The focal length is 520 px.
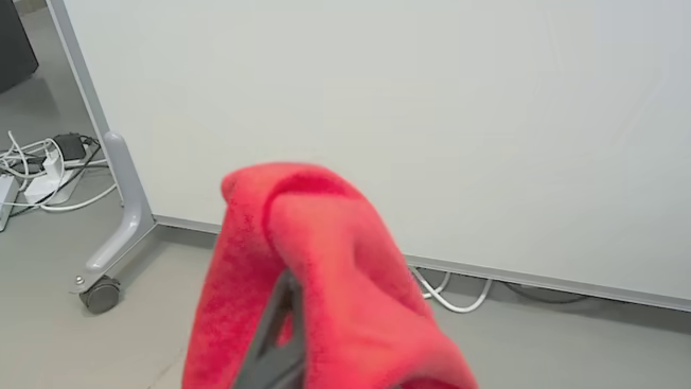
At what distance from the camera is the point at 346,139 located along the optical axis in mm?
711

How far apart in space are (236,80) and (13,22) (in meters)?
1.645

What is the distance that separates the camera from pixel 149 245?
3.224ft

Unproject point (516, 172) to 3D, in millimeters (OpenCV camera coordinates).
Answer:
(210, -26, 655)

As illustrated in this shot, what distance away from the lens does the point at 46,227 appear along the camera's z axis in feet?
3.512

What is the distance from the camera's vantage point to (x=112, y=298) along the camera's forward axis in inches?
32.88

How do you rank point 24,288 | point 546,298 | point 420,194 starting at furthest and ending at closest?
1. point 24,288
2. point 546,298
3. point 420,194

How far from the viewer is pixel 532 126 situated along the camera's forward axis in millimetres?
618

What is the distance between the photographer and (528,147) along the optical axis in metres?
0.632

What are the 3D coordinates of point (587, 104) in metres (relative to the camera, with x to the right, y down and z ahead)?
(0.262, -0.097, 0.585)

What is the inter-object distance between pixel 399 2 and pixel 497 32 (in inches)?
4.38

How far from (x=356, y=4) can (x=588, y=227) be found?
39.3 centimetres

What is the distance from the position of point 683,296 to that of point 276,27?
2.033ft

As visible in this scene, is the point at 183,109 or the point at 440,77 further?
the point at 183,109

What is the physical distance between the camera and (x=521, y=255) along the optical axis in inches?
28.22

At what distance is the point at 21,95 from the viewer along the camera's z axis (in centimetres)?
183.3

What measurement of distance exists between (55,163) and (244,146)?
681 mm

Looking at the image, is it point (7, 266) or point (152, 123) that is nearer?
point (152, 123)

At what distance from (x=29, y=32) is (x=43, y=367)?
212.7 cm

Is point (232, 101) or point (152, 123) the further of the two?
point (152, 123)

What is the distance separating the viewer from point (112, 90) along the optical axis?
0.802 m

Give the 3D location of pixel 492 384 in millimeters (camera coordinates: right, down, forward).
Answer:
(194, 252, 671)

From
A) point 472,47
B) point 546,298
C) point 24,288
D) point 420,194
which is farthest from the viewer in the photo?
point 24,288
